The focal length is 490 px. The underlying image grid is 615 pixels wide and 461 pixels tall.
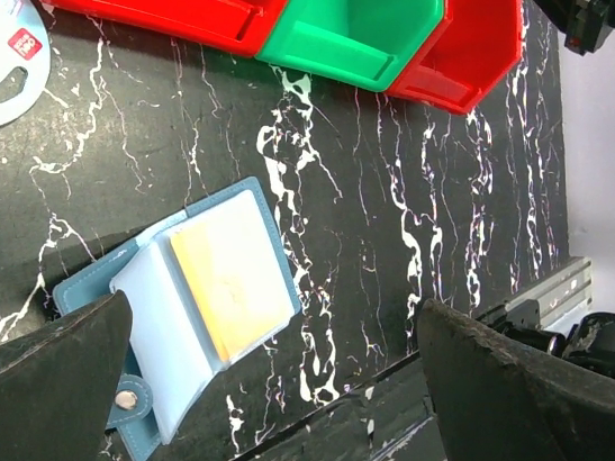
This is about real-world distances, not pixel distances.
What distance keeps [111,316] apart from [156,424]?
0.13 metres

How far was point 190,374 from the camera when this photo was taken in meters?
0.28

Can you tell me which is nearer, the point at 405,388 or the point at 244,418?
the point at 244,418

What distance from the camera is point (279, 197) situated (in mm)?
342

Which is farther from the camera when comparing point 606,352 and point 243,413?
point 606,352

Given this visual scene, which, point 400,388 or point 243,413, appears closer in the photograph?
point 243,413

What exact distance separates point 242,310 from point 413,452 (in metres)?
0.26

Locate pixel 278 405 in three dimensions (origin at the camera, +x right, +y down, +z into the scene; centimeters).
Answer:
(-2.1, 12.5, 34.4)

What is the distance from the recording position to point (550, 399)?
0.258 ft

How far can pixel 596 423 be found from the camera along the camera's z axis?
0.07m

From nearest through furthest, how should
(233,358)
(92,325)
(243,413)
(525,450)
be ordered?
1. (525,450)
2. (92,325)
3. (233,358)
4. (243,413)

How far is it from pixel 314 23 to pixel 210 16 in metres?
0.12

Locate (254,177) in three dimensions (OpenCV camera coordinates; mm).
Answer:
(-36, -35, 323)

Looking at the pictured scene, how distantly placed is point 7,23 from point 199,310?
0.18 m

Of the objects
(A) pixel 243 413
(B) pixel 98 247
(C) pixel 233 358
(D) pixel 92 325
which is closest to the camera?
(D) pixel 92 325

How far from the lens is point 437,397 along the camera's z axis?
13.0 cm

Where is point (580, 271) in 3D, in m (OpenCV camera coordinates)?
(0.403, 0.061, 0.738)

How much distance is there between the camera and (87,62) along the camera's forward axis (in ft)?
0.82

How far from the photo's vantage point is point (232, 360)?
11.72 inches

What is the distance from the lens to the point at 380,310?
42.3cm

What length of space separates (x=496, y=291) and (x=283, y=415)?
32.6 cm

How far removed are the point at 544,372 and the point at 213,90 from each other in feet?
0.86

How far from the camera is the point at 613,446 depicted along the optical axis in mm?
64
